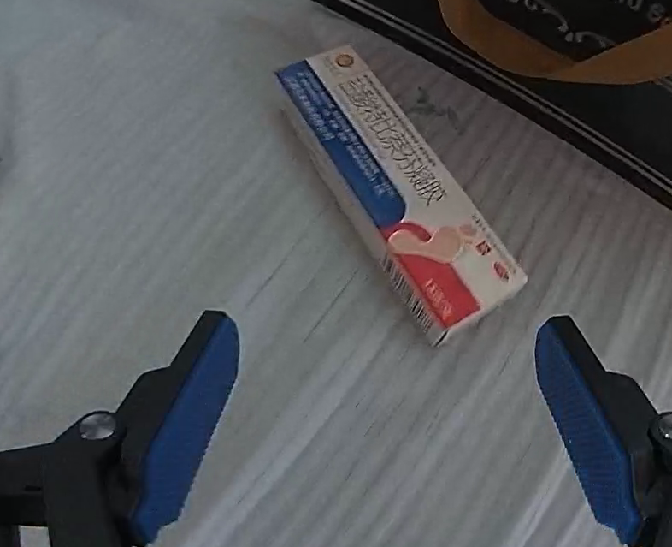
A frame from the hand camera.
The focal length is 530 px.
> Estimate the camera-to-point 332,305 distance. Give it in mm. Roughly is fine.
203
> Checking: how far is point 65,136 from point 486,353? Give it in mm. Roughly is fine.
215
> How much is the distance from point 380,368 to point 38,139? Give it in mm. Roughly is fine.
194
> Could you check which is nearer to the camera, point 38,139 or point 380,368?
point 380,368
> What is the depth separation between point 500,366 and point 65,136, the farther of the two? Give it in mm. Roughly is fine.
31
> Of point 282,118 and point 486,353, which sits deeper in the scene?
point 282,118
